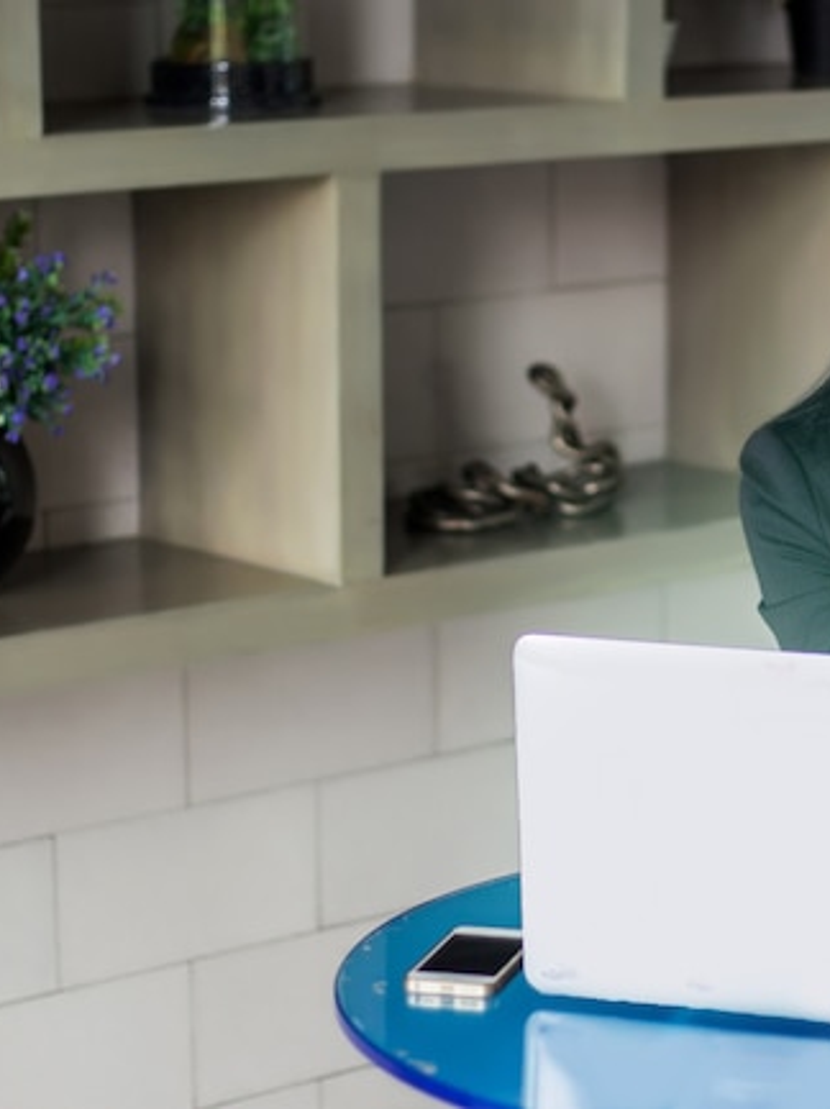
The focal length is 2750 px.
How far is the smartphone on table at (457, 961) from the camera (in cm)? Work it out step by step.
Opposite edges: (407, 972), (517, 971)
Real size ≈ 7.4 cm
Size in the image = √((517 − 407)² + (972 − 971)²) = 110 px
Depth = focal length × real size / size in the image = 2750 × 7.4 / 110 = 185.0 cm
